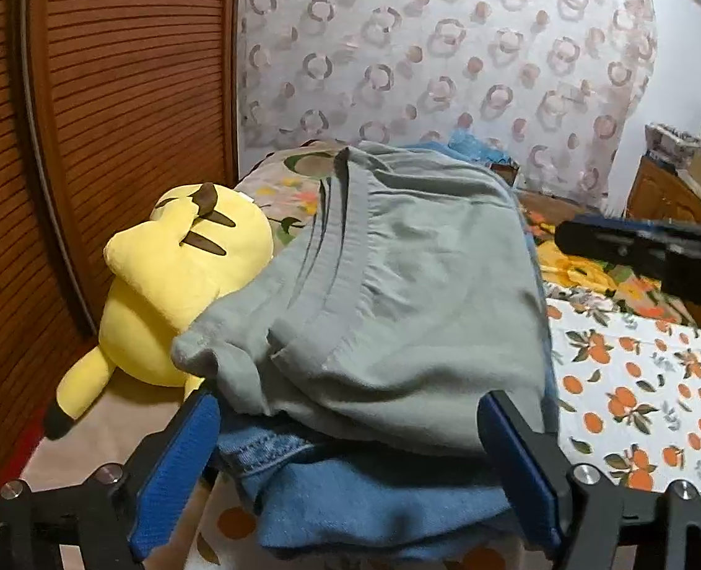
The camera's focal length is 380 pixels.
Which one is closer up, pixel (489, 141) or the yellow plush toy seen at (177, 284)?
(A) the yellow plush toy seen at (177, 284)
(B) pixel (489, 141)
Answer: A
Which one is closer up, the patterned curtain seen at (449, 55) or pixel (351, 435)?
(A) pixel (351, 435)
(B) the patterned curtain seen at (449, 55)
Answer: A
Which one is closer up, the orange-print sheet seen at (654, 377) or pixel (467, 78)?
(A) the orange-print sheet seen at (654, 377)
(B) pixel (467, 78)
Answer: A
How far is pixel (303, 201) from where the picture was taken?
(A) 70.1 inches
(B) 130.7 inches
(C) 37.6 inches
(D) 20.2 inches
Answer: C
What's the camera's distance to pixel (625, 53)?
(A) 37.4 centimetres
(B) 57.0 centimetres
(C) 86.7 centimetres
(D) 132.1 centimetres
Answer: D
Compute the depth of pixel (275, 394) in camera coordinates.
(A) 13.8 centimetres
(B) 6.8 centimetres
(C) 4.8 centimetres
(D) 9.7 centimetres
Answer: A
